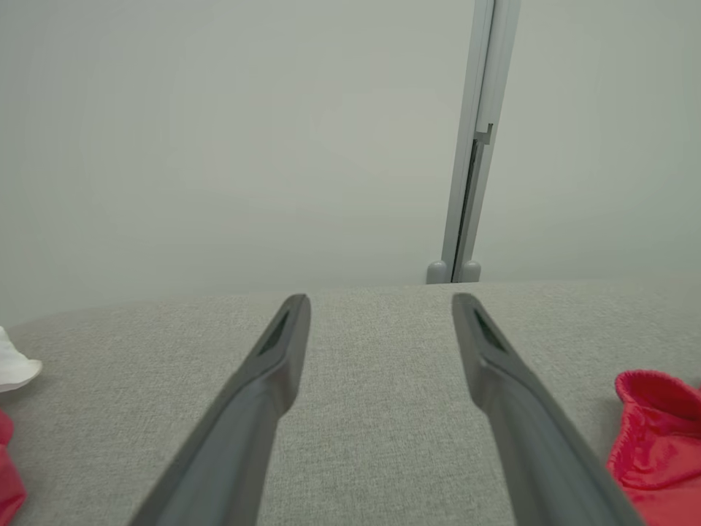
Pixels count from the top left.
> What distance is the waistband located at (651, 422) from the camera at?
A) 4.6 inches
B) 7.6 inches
B) 7.6 inches
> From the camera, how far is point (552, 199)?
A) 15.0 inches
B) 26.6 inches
B) 26.6 inches
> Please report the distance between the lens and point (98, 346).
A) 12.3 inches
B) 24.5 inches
A) 12.3 inches
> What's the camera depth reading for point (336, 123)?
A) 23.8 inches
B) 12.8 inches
A) 23.8 inches
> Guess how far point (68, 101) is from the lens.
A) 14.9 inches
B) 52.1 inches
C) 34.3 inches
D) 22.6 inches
D) 22.6 inches
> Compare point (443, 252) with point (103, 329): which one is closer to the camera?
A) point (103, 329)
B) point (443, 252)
A) point (103, 329)
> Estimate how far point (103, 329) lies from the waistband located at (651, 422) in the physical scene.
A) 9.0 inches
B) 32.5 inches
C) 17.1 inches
C) 17.1 inches
